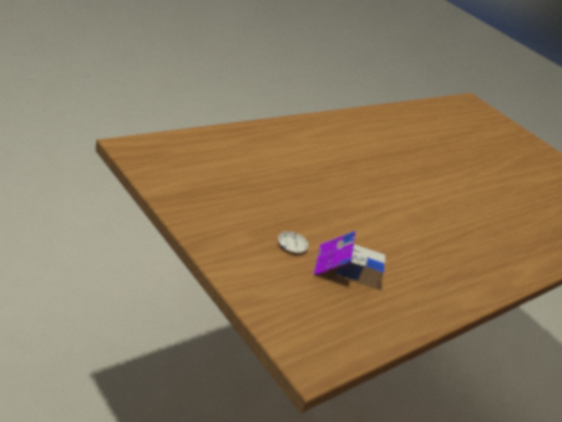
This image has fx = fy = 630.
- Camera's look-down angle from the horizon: 34 degrees
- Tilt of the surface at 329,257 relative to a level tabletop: 47 degrees
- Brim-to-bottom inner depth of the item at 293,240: 0.3 inches
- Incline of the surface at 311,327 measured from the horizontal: 0 degrees
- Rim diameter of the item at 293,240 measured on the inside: 2.1 inches
